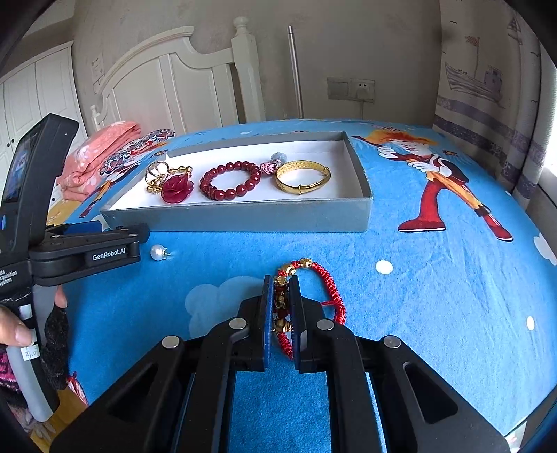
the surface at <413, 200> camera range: 19.1 centimetres
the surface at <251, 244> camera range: 17.1 centimetres
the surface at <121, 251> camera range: 12.8 centimetres
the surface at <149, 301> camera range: 13.6 centimetres
